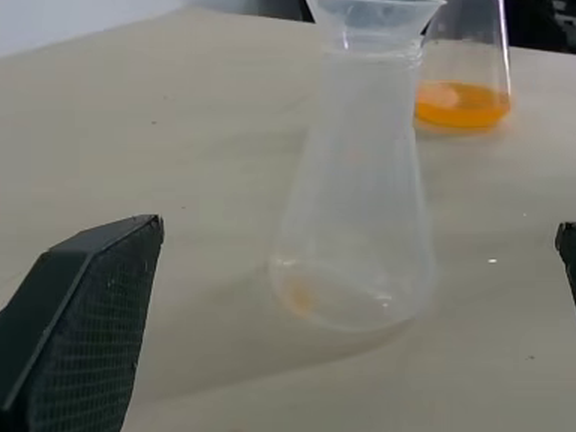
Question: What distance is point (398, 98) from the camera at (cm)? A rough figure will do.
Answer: 23 cm.

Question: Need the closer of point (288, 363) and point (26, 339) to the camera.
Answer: Point (26, 339).

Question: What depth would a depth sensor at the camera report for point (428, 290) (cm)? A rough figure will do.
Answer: Estimated at 29 cm.

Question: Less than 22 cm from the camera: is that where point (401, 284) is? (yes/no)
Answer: No.

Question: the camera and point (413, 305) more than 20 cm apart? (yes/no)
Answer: Yes.

